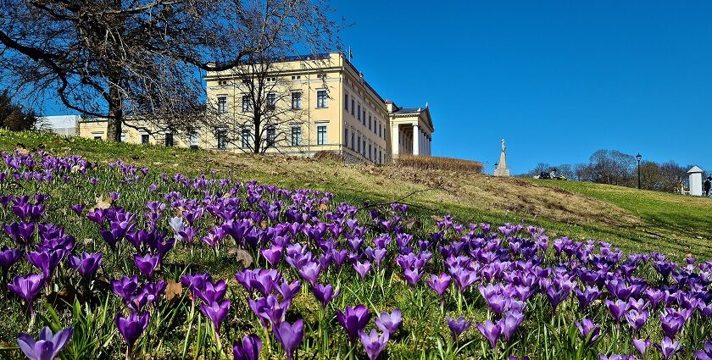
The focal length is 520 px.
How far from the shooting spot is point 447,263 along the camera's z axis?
2434mm

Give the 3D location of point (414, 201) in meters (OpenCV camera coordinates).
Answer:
(1.11, 0.41, 9.99)

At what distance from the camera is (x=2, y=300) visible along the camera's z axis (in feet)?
6.09

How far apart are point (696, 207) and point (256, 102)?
26256 mm

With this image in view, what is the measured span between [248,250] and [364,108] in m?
65.4

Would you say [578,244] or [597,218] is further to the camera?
[597,218]

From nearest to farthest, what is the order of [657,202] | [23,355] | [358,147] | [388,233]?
[23,355] → [388,233] → [657,202] → [358,147]

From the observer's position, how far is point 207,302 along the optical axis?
1514 millimetres

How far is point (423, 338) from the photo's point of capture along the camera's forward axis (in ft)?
6.16

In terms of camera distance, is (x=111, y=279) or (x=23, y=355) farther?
(x=111, y=279)

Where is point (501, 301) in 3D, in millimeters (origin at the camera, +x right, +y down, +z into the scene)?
(490, 409, 1762)

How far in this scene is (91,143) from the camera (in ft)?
45.0

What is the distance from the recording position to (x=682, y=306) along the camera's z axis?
2.21 m

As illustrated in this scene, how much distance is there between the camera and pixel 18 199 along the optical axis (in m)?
3.21

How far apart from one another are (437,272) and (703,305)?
4.18 feet

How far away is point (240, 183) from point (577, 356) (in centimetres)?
634

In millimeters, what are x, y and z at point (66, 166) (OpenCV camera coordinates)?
(-3434, -161, 6199)

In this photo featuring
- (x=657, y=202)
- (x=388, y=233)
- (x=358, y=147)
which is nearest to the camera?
(x=388, y=233)

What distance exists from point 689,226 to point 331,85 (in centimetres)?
4035

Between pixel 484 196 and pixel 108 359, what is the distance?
14.3 m

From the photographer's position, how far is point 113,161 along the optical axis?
931 cm

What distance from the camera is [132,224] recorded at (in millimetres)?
2922

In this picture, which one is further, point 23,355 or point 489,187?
point 489,187
